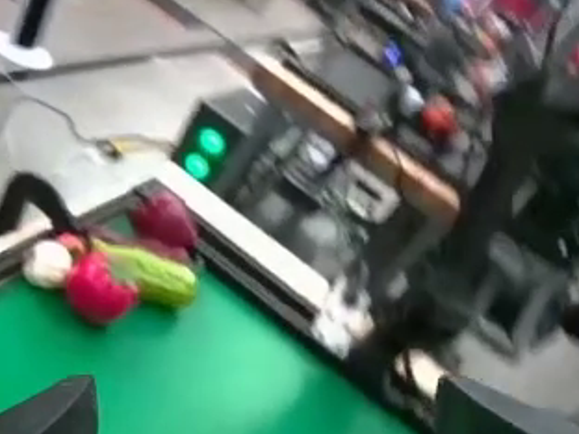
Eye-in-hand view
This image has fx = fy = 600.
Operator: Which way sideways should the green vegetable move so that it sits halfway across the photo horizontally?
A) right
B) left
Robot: A
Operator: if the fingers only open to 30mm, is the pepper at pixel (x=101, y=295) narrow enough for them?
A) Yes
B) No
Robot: B
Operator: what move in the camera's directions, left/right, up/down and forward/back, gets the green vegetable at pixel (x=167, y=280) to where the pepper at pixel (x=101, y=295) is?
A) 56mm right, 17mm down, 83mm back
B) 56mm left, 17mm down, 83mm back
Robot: B
